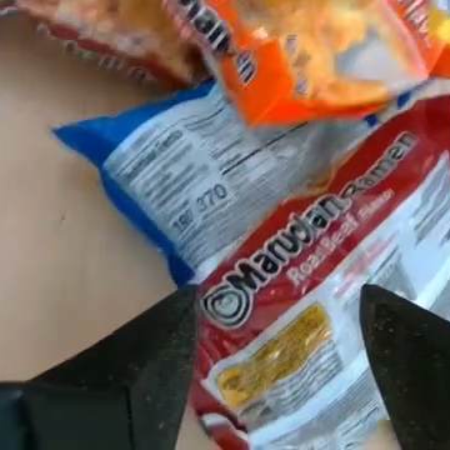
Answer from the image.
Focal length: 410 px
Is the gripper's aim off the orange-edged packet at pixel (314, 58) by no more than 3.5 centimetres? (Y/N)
N.
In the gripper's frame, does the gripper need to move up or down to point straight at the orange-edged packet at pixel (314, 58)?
Up.
